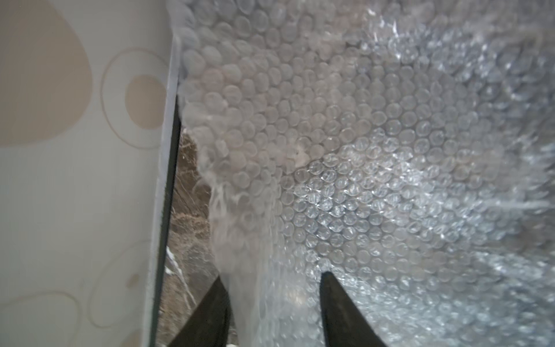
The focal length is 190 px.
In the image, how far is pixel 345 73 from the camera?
15.8 cm

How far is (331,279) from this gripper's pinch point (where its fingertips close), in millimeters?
27

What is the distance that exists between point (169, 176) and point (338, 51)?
0.678 feet

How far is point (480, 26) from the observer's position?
0.437ft

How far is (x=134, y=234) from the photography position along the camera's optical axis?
0.807 ft

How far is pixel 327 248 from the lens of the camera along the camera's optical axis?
17.4 centimetres

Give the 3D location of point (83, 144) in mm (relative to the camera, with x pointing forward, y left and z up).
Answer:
(178, 176, 25)

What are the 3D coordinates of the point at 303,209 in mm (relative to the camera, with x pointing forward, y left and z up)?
(177, -26, -31)

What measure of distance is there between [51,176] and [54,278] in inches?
3.59

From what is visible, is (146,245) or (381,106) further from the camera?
(146,245)

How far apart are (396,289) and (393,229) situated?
0.048 meters

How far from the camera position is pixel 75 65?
0.161 metres

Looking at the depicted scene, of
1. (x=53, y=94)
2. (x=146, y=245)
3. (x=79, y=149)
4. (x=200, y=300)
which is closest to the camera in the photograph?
(x=53, y=94)

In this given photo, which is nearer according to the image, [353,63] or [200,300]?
[353,63]

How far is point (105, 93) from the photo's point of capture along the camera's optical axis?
0.186m

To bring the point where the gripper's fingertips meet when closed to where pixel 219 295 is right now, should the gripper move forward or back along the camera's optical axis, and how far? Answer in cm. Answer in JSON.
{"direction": "back", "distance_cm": 1.8}

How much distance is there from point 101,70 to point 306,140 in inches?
7.80

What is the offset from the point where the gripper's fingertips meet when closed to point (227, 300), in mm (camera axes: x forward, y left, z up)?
(-9, 21, -2)

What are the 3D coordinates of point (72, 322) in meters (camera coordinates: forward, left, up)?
(0.201, 0.211, -0.146)

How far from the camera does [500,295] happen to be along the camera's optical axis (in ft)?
0.467

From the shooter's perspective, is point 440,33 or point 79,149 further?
point 79,149

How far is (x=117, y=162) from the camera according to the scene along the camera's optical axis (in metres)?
0.209

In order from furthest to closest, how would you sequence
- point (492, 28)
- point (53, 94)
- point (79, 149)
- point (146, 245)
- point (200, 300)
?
1. point (146, 245)
2. point (200, 300)
3. point (79, 149)
4. point (53, 94)
5. point (492, 28)

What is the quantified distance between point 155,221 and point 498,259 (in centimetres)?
31.7

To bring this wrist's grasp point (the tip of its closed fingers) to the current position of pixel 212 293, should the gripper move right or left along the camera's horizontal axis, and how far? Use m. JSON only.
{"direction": "left", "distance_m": 0.025}

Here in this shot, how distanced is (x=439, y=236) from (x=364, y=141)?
88mm

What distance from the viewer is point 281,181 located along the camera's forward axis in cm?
18.0
